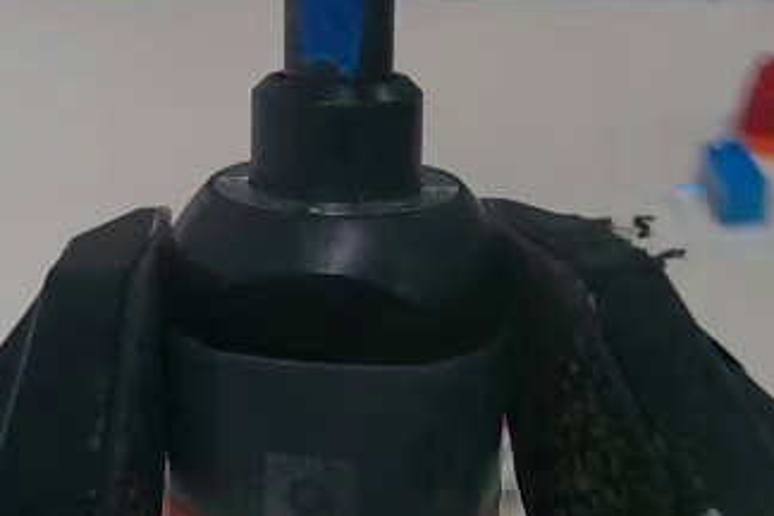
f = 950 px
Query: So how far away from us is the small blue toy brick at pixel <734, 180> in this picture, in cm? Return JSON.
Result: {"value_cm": 36.7}
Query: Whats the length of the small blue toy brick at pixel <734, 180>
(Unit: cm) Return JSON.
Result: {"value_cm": 3.3}
